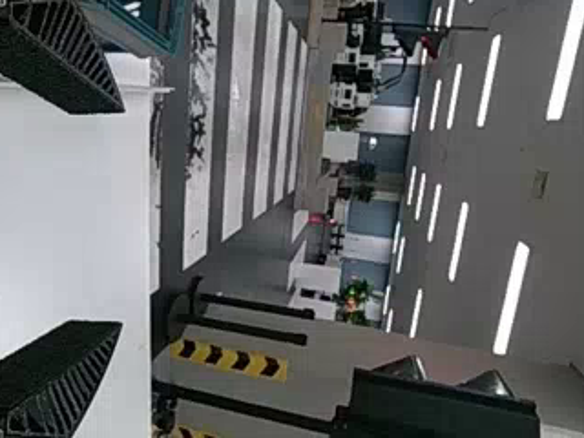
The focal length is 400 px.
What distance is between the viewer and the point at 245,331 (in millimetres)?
2464

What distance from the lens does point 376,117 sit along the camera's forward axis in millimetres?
13516

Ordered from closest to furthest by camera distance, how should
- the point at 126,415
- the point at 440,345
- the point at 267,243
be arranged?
the point at 126,415, the point at 440,345, the point at 267,243

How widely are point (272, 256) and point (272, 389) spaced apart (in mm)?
3074

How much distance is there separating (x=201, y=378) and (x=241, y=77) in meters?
2.375

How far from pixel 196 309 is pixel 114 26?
2.800 metres

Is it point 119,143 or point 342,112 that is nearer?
point 119,143

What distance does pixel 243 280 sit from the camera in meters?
4.205

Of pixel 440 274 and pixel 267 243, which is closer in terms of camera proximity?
pixel 267 243

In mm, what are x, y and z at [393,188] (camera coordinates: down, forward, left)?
(-1011, 13551, -3372)

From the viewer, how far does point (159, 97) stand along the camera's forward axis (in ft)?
6.738

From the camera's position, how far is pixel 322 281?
7820 millimetres

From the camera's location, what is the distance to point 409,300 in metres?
9.792

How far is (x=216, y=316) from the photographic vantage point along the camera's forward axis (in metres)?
3.213

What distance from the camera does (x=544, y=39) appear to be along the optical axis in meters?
4.170

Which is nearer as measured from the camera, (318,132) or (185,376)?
(185,376)

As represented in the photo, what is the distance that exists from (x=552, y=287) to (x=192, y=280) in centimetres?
288.1

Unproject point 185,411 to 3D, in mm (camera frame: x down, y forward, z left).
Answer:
(1329, 2673, 737)

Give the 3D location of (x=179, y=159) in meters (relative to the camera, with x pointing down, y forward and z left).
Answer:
(-0.363, 2.382, 0.689)

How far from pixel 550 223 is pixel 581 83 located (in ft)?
3.820

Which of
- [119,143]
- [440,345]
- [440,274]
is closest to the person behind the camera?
[119,143]

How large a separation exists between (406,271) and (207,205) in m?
9.185

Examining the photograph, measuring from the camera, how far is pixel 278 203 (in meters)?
5.452
